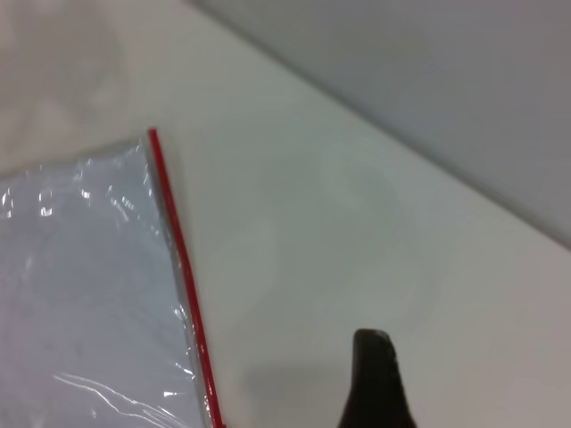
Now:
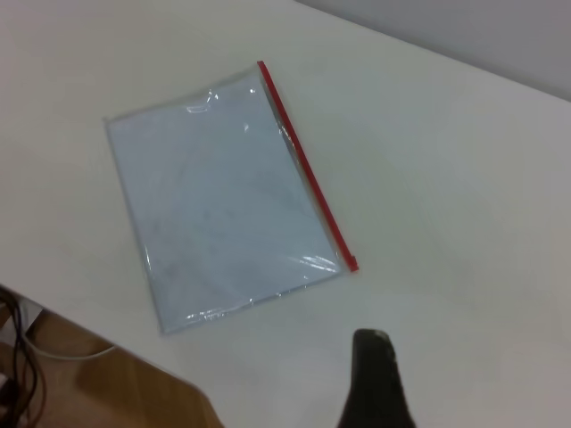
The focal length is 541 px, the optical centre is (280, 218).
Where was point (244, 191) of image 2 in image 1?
[101, 319]
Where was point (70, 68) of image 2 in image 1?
out of view
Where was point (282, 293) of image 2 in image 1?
out of view
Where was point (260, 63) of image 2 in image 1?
[151, 132]
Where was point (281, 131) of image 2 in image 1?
[163, 235]
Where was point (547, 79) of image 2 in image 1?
[498, 198]
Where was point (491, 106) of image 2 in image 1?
[425, 227]
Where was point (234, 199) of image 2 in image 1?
[85, 330]
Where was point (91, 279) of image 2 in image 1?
out of view
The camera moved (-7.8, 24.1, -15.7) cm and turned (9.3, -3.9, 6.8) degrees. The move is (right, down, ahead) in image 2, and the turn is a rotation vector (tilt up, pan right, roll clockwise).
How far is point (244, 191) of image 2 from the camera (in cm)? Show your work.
In image 1: (101, 319)
Lens distortion: small
Without the rotation = (101, 319) rotated by (-9.3, 3.9, -6.8) degrees = (152, 430)
Shift in y = 430 − 191 = 239 px
Pixels from centre = 430 − 218 = 212 px
Depth = (focal length × move down − pixels from centre × move ahead) / shift = (541 × 24.1 − 212 × (-15.7)) / 239 = (13038.1 − (-3328.4)) / 239 = 16366.5 / 239 = 68.5 cm
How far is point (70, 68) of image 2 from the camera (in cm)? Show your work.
In image 1: out of view, so can't triangulate
Estimated depth ≈ 78.0 cm
